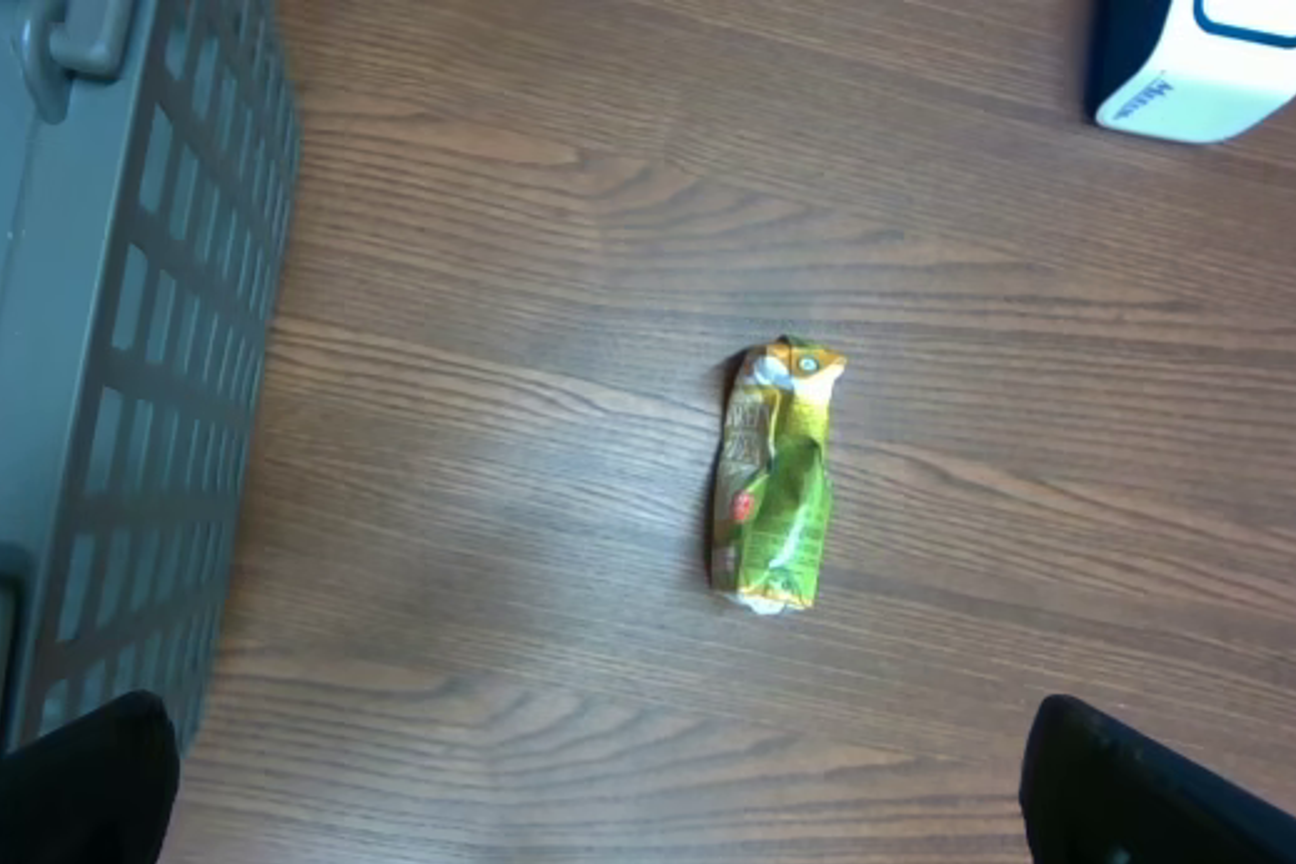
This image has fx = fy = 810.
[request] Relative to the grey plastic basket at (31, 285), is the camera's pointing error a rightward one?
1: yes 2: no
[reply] 1
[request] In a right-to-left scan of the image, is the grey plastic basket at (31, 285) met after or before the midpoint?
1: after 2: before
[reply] 1
